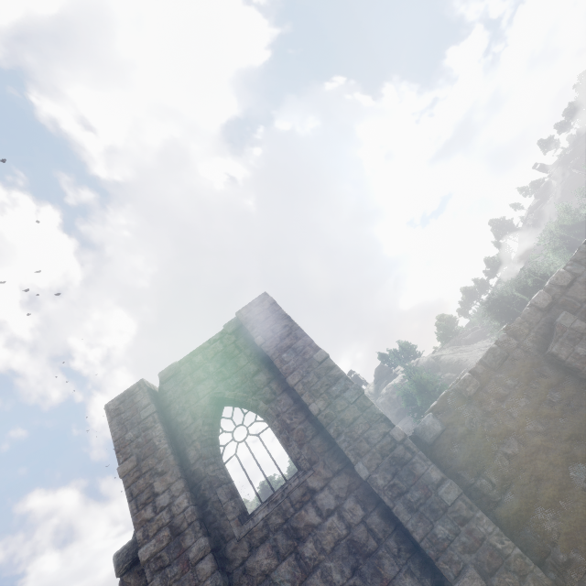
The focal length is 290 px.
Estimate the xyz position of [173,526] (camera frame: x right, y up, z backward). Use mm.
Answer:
(-2621, -5131, -6426)

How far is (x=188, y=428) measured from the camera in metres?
8.05

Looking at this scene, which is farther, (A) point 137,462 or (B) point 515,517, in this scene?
(A) point 137,462

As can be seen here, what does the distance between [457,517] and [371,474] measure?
5.46ft

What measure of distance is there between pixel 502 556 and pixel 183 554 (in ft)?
20.0

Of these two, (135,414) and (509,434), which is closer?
(509,434)

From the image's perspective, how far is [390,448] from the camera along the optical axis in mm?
6527

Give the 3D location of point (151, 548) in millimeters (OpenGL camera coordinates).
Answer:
(-3012, -5449, -6238)

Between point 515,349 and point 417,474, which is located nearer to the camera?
point 417,474

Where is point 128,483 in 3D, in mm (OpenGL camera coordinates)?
(-4036, -4688, -7195)

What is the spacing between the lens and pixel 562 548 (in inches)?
209

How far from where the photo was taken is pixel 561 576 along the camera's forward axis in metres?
5.13

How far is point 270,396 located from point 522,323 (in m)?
7.14

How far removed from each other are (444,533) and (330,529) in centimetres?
218

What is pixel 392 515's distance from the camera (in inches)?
238

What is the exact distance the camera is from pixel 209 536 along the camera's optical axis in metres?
6.41

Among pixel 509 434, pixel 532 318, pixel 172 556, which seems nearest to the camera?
pixel 172 556

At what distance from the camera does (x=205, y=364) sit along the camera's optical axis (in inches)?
362

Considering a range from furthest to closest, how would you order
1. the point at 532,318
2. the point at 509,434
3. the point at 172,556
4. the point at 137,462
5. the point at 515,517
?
1. the point at 532,318
2. the point at 137,462
3. the point at 509,434
4. the point at 172,556
5. the point at 515,517

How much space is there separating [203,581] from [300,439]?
3194 millimetres

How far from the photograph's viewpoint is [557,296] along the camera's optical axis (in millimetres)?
8203

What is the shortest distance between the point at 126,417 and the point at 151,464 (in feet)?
5.63

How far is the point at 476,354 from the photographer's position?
65.9 metres
